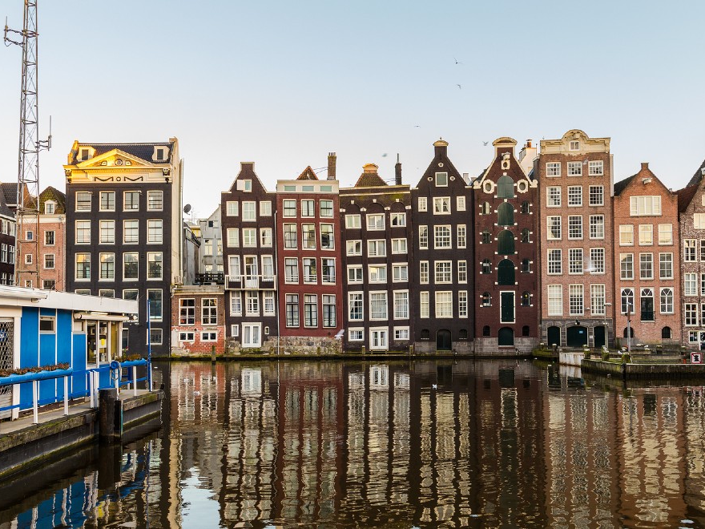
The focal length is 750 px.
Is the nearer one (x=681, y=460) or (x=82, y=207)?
(x=681, y=460)

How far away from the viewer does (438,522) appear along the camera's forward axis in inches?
717

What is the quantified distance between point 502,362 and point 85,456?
50.8 m

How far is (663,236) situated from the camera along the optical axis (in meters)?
75.8

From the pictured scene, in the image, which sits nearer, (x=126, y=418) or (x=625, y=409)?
(x=126, y=418)

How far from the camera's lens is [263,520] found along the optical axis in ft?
61.4

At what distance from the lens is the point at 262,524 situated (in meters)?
18.4

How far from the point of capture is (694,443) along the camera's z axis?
28.1 metres

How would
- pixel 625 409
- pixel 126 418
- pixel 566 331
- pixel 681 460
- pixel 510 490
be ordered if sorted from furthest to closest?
pixel 566 331
pixel 625 409
pixel 126 418
pixel 681 460
pixel 510 490

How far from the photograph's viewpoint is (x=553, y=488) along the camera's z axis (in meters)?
21.3

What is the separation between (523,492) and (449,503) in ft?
8.12

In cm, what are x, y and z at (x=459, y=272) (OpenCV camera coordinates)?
(1142, 90, 7925)

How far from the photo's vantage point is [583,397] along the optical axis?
42713mm

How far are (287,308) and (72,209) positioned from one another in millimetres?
24750

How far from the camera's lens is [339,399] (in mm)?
42245

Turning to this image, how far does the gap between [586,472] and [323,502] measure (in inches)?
346

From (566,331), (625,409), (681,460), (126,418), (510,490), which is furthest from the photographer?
(566,331)

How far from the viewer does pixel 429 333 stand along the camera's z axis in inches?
3108

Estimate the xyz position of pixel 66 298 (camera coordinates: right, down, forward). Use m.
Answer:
(-11.01, 1.31, 29.25)

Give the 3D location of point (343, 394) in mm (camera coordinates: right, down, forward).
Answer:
(-541, 7779, 44646)

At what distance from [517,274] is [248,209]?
29.4 metres

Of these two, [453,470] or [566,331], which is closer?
[453,470]

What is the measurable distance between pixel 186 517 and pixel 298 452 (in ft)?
25.7
